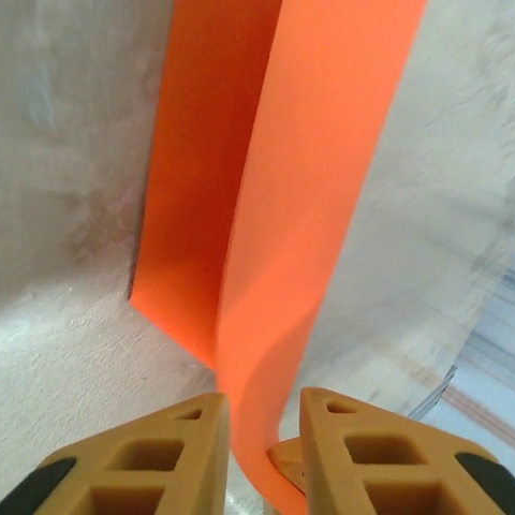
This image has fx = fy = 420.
### Shift the hand to face the orange paper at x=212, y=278: how much over and up or down? In centimetres, please.
left: 1.2 cm, then up: 2.1 cm

### How far must you still advance to be level with the orange paper? In centimetres, please.
~2.1 cm

